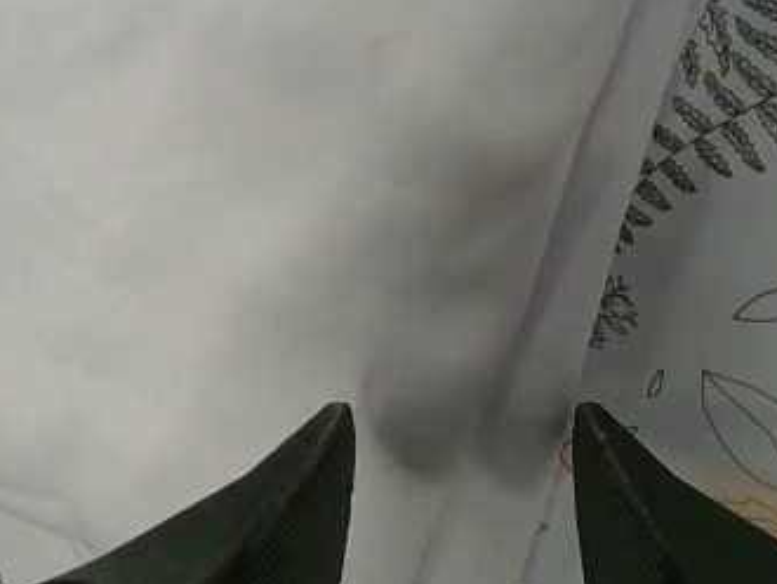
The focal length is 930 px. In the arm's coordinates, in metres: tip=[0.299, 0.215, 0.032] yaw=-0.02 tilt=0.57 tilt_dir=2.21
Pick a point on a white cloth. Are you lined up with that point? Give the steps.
White cloth: at (189, 88)
Going straight down, the gripper lands at: (474, 406)
Offset right in the picture ≈ -0.045 m
Offset up in the picture ≈ 0.051 m
Picture right, in the arm's axes = (cos(yaw), sin(yaw)) = (cos(-0.02), sin(-0.02)) = (1.000, -0.020)
Picture up, in the arm's axes = (-sin(yaw), cos(yaw)) = (0.020, 1.000)
Move = offset right × picture right + offset up × picture up = -0.045 × (1.000, -0.020) + 0.051 × (0.020, 1.000) = (-0.044, 0.052) m
Target = tip + move = (0.299, 0.215) + (-0.044, 0.052) = (0.255, 0.267) m
Length of the move = √((-0.044)² + 0.052²) = 0.068 m
Lined up (within 0.02 m)? 0.068 ≥ 0.02, so no
